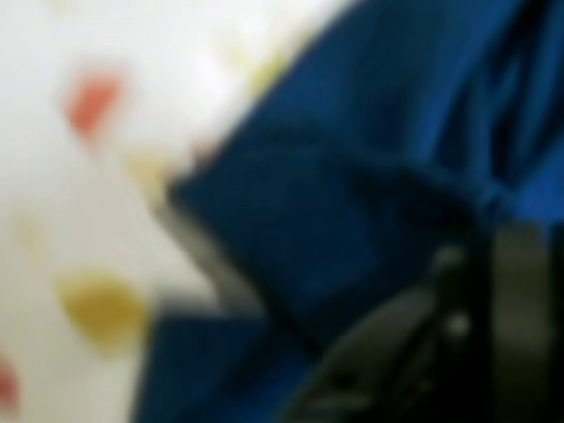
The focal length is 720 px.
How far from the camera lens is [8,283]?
0.129 m

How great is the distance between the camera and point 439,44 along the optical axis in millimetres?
136

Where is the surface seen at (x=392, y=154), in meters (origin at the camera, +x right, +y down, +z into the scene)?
(0.019, -0.010, 0.129)

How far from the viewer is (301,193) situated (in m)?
0.131

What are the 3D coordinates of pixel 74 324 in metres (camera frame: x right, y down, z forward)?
(-0.032, 0.019, 0.130)

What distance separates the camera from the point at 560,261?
10.2 centimetres

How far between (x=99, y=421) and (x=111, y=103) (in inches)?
2.07

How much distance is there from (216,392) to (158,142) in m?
0.044

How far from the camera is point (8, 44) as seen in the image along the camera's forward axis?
13.4 cm

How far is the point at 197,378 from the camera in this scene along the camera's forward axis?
5.13 inches

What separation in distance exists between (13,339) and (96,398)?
0.050 feet

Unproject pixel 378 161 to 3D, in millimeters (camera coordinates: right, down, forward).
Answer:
(17, -9, 129)

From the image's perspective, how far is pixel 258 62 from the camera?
14.1 cm

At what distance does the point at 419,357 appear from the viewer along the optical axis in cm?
8.9

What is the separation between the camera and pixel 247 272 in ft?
0.430

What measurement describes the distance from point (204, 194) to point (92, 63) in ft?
0.087

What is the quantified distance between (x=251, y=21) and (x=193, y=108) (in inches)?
0.77

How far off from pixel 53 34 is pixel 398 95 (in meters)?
0.056
